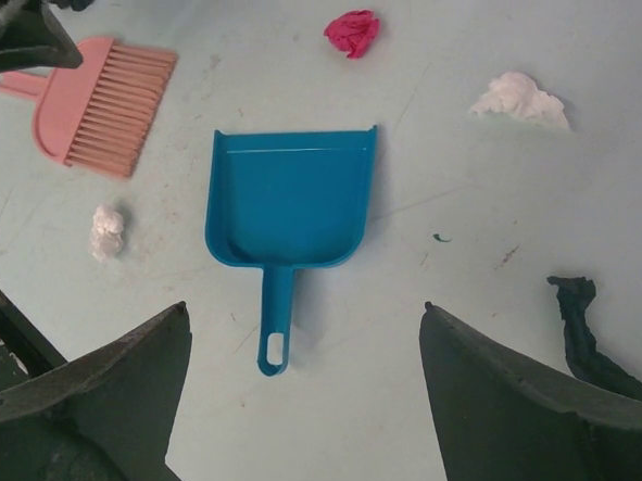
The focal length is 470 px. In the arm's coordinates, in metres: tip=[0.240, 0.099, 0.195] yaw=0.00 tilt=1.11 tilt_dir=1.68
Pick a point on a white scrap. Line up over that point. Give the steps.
White scrap: pixel (514, 98)
Where the gripper would land: (361, 339)
Offset right in the picture ≈ 0.111 m
Offset up in the picture ≈ 0.161 m
Picture right, in the arm's axes = (cos(yaw), sin(yaw)) = (cos(0.00), sin(0.00)) = (1.000, 0.000)
Picture up, in the arm's axes = (-sin(yaw), cos(yaw)) = (0.000, 1.000)
Move = offset right × picture right + offset up × picture up = 0.111 × (1.000, 0.000) + 0.161 × (0.000, 1.000) = (0.111, 0.161) m
Goal = tip + move = (0.240, 0.099) + (0.111, 0.161) = (0.351, 0.260) m
Length of the move = √(0.111² + 0.161²) = 0.196 m
Lined up before the move (within 0.02 m)? 0.196 ≥ 0.02, so no
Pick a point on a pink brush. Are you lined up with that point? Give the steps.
Pink brush: pixel (99, 98)
Where the gripper would land: (361, 339)
Offset right in the picture ≈ -0.224 m
Offset up in the picture ≈ 0.211 m
Picture right, in the arm's axes = (cos(yaw), sin(yaw)) = (cos(0.00), sin(0.00)) = (1.000, 0.000)
Picture up, in the arm's axes = (-sin(yaw), cos(yaw)) = (0.000, 1.000)
Move = offset right × picture right + offset up × picture up = -0.224 × (1.000, 0.000) + 0.211 × (0.000, 1.000) = (-0.224, 0.211) m
Goal = tip + move = (0.240, 0.099) + (-0.224, 0.211) = (0.016, 0.310) m
Length of the move = √((-0.224)² + 0.211²) = 0.308 m
Lined up (within 0.02 m)? 0.308 ≥ 0.02, so no
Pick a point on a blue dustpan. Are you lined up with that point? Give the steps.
Blue dustpan: pixel (290, 181)
Where the gripper would land: (361, 339)
Offset right in the picture ≈ -0.051 m
Offset up in the picture ≈ 0.119 m
Picture right, in the arm's axes = (cos(yaw), sin(yaw)) = (cos(0.00), sin(0.00)) = (1.000, 0.000)
Picture up, in the arm's axes = (-sin(yaw), cos(yaw)) = (0.000, 1.000)
Move = offset right × picture right + offset up × picture up = -0.051 × (1.000, 0.000) + 0.119 × (0.000, 1.000) = (-0.051, 0.119) m
Goal = tip + move = (0.240, 0.099) + (-0.051, 0.119) = (0.189, 0.218) m
Length of the move = √((-0.051)² + 0.119²) = 0.129 m
Lined up (within 0.02 m)? 0.129 ≥ 0.02, so no
